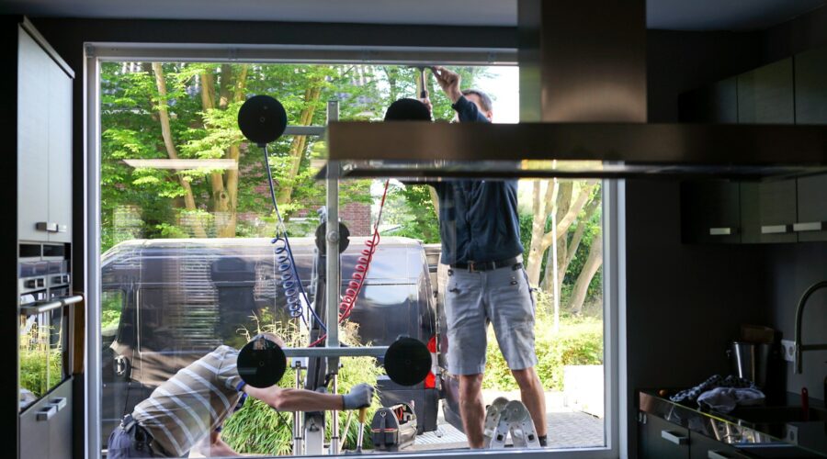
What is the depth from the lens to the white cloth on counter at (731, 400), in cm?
372.3
